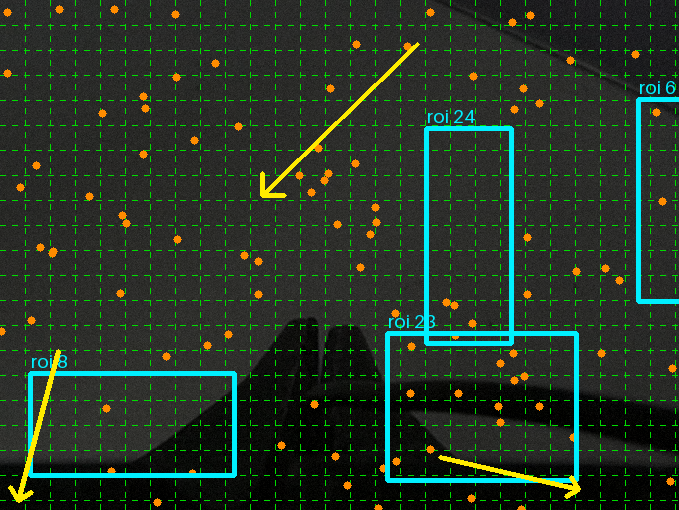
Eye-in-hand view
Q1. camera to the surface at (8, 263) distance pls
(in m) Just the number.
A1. 0.295

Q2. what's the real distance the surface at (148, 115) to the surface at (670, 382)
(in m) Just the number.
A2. 0.269

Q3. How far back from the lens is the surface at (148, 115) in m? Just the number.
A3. 0.372

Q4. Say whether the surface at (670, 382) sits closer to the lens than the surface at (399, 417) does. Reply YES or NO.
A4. NO

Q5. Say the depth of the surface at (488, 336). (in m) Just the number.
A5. 0.309

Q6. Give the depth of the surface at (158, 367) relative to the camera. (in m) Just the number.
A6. 0.274

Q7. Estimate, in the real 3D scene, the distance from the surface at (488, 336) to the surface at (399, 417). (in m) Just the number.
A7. 0.221

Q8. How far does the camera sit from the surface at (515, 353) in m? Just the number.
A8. 0.306

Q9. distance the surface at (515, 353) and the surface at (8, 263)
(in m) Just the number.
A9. 0.204

